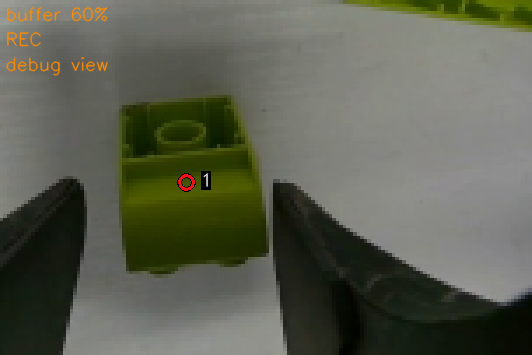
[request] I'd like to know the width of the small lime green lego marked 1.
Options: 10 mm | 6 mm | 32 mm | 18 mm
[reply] 32 mm
